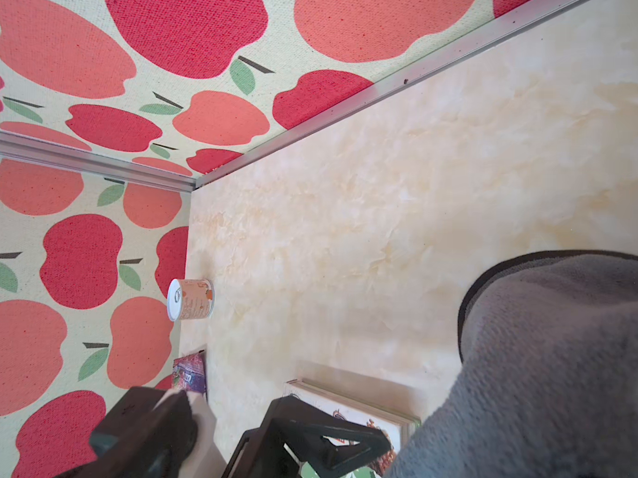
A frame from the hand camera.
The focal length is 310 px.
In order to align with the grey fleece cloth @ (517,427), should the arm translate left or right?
Right, as far as I can tell.
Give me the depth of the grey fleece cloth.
Maybe 80 millimeters.
